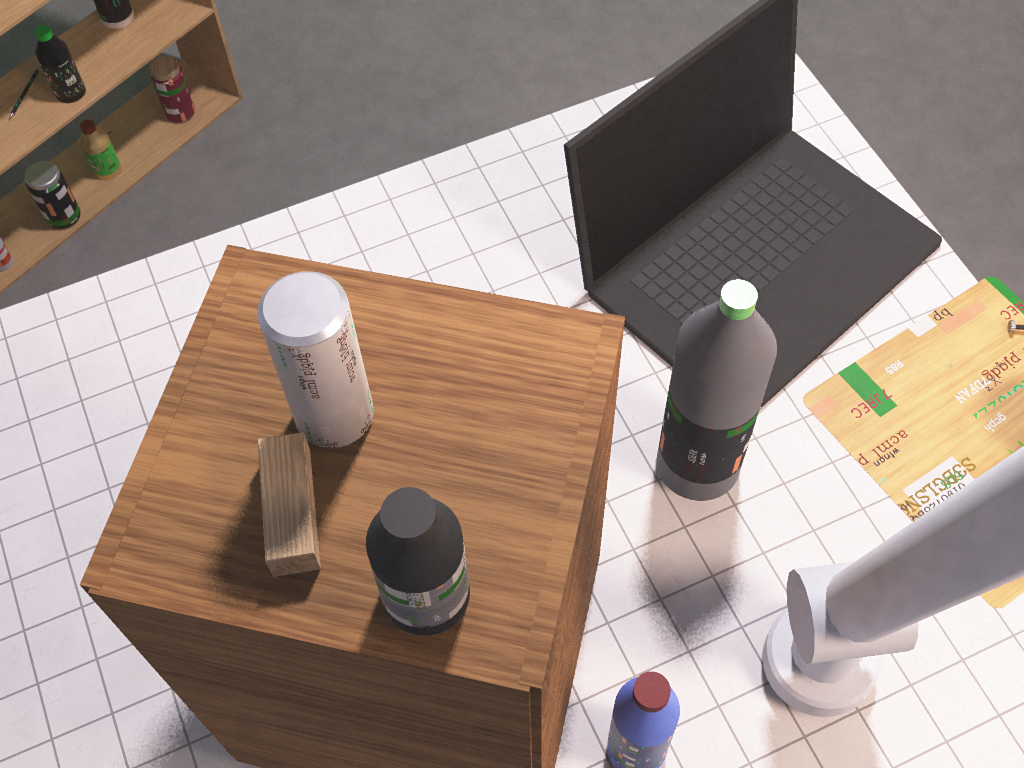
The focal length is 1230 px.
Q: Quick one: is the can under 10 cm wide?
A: Yes.
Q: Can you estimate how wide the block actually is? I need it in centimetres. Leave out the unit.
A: 3.2
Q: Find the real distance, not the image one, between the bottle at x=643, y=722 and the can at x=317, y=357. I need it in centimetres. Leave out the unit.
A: 47.0
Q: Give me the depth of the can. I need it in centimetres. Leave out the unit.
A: 71.4
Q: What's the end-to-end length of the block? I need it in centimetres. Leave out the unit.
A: 9.0
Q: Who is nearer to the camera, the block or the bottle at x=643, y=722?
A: block
